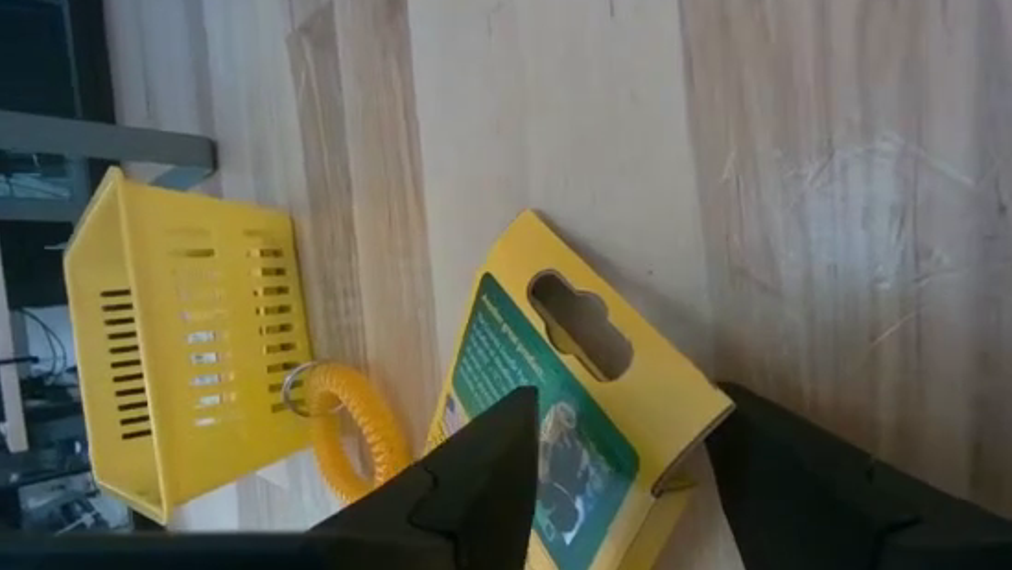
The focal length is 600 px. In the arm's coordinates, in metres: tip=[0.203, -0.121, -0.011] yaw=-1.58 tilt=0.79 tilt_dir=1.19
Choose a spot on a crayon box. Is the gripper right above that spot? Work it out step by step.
Crayon box: at (566, 452)
Spot straight below the gripper: (634, 410)
Offset right in the image: about -0.003 m
Offset up in the image: about -0.005 m
Image right, in the arm's axes = (cos(yaw), sin(yaw)) = (cos(-1.58), sin(-1.58)) = (-0.009, -1.000)
Image up, in the arm's axes = (-sin(yaw), cos(yaw)) = (1.000, -0.009)
Move = offset right * image right + offset up * image up = -0.003 * (-0.009, -1.000) + (-0.005) * (1.000, -0.009) = (-0.005, 0.003) m
New position = tip + move = (0.203, -0.121) + (-0.005, 0.003) = (0.198, -0.118) m
Length of the move = sqrt((-0.005)^2 + 0.003^2) = 0.006 m
Lined up (within 0.02 m)? 0.006 < 0.02, so yes
